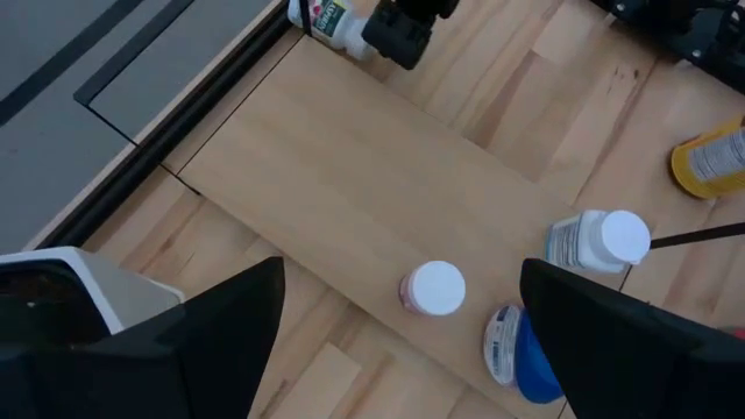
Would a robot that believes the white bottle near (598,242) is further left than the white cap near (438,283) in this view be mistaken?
Yes
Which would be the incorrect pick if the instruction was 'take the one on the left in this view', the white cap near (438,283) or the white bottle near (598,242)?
The white bottle
